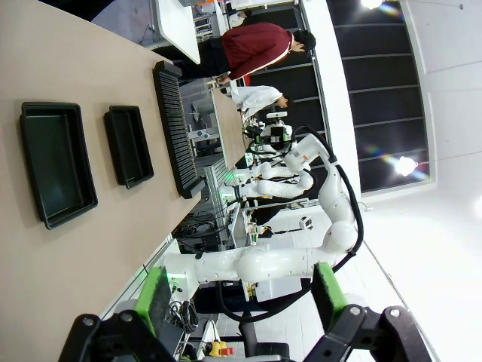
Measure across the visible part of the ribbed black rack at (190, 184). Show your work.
Real size ≈ 50.1 cm
Opposite edges: (164, 61), (192, 198)
Size in the image = √((192 − 164)² + (198 − 61)²) = 140 px
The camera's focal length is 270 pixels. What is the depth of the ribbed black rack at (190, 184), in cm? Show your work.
Depth = focal length × real size ÷ size in the image = 270 × 50.1 ÷ 140 = 96.6 cm
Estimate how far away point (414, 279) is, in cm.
284.6
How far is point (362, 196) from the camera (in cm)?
515.6
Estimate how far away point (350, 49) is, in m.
4.477
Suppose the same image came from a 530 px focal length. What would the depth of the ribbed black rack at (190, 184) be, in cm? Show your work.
Depth = focal length × real size ÷ size in the image = 530 × 50.1 ÷ 140 = 189.7 cm
